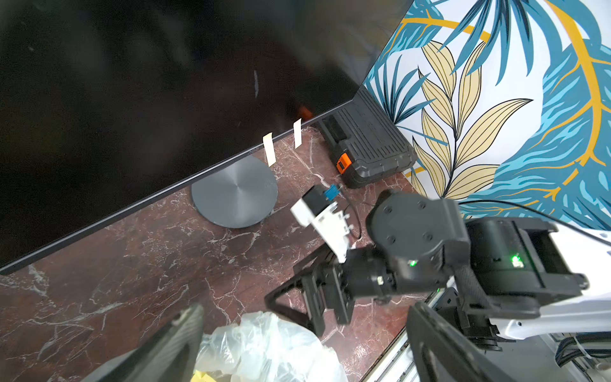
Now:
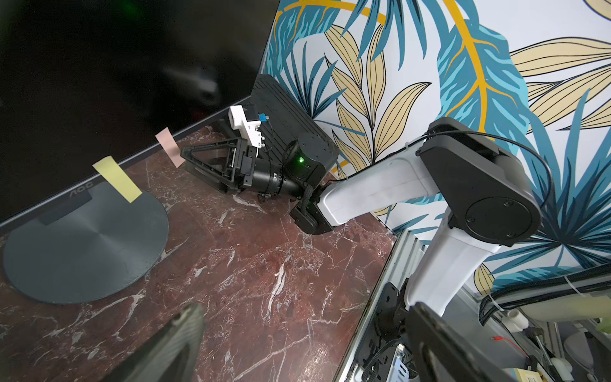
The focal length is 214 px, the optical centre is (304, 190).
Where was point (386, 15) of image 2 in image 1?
[490, 33]
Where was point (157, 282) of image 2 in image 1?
[268, 229]
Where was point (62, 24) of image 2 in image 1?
[293, 57]
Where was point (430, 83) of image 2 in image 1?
[530, 100]
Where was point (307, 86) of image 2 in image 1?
[394, 94]
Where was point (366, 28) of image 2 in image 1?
[467, 44]
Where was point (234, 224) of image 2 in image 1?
hidden
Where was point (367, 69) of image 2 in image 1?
[460, 82]
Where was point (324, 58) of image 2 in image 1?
[416, 70]
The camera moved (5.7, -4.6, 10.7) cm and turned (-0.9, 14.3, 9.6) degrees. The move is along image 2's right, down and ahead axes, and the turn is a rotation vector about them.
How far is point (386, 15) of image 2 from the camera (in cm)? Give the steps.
In image 1: (490, 33)
Lens distortion: small, but non-square pixels can throw off triangulation
Estimated depth ≈ 49.0 cm
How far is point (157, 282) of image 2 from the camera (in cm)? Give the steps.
In image 1: (268, 229)
Lens distortion: small
Without the rotation = (268, 229) rotated by (0.9, -14.3, -9.6) degrees = (217, 239)
Disparity in x = 217 - 157 = 60 px
Pixels from centre = 217 - 304 = -87 px
Depth = (focal length * move right - pixels from centre * move ahead) / disparity = (214 * 5.7 - (-87) * 10.7) / 60 = (1219.8 - (-930.9)) / 60 = 2150.7 / 60 = 35.8 cm
